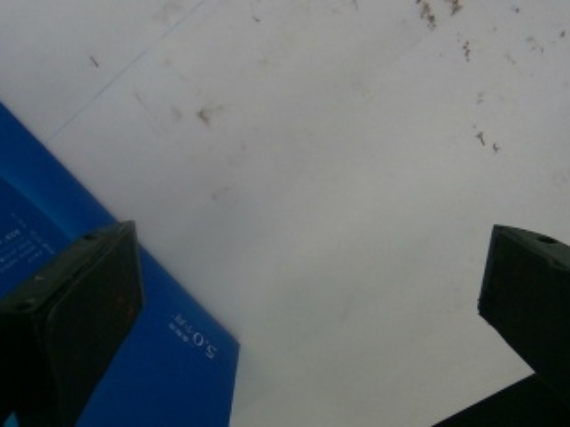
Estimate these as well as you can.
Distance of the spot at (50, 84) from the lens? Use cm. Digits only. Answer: 20.3
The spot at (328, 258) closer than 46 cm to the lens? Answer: Yes
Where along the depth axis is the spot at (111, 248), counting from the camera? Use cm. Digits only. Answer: 7.9
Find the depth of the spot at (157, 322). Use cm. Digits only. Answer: 20.7
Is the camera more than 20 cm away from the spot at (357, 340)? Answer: Yes
